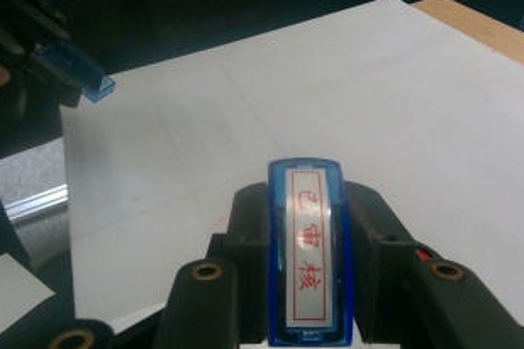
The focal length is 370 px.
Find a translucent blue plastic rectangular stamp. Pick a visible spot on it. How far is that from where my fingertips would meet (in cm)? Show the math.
Where the fingertips would meet: at (299, 214), depth ≈ 11.2 cm
Translucent blue plastic rectangular stamp: at (309, 248), depth ≈ 8.7 cm
Ahead = object depth − fingertip depth = 8.7 − 11.2 = -2.5 cm
Right of the fingertips ≈ 0.0 cm
Down from the fingertips ≈ 0.7 cm
Distance = √(ahead² + right² + down²) = √((-2.5)² + 0.0² + 0.7²) = 2.6 cm
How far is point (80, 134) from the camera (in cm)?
39.7
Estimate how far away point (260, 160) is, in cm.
34.7
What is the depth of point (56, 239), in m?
1.201
